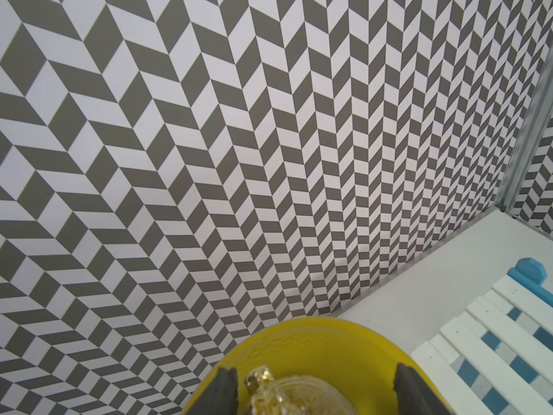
Q: Looking at this photo, what's the depth of the spot at [88, 309]? Round it. Write numbers in words.
A: thirteen inches
Q: Roughly how far is the spot at [178, 338] from the spot at [489, 136] in the actual scene? Round it. Write numbers in words.
A: twenty-four inches
Q: Say the depth of the spot at [364, 137]. Round it. Write numbers in words.
A: fourteen inches
Q: Farther one, the spot at [489, 136] or the spot at [178, 338]?
A: the spot at [489, 136]
Q: In this image, is the spot at [244, 391] over 7 inches away from the camera?
A: no
Q: What's the depth to the spot at [159, 157]? Round it. Write numbers in words.
A: eleven inches
